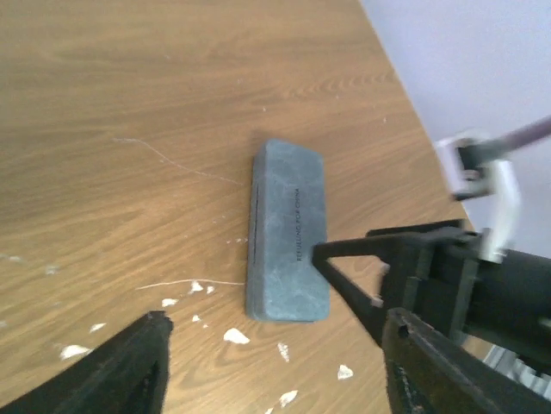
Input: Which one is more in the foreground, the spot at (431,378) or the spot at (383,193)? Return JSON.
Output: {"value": "spot at (431,378)"}
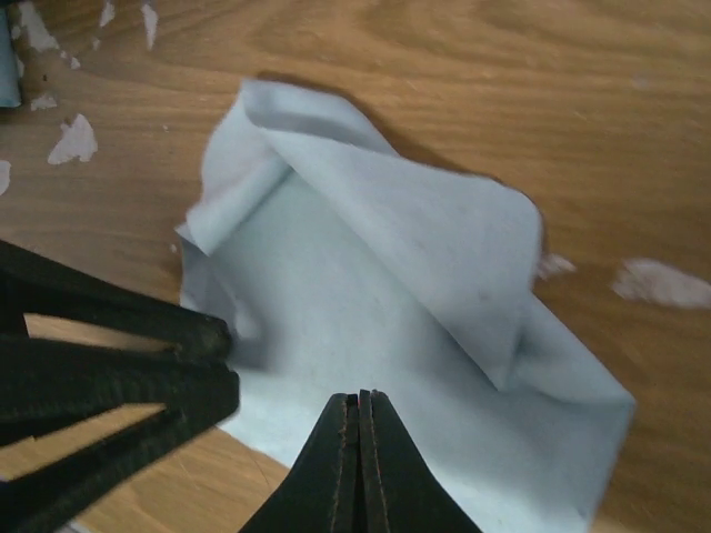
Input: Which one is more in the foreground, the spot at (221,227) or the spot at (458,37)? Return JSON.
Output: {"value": "spot at (458,37)"}
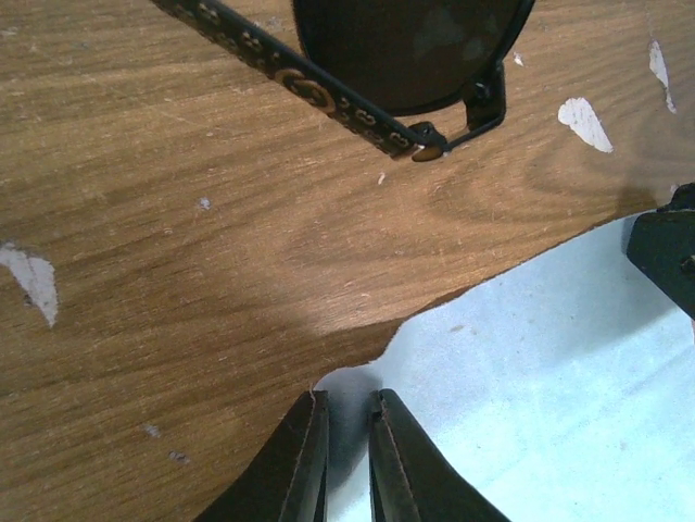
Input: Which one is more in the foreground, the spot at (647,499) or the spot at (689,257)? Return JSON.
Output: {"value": "spot at (689,257)"}
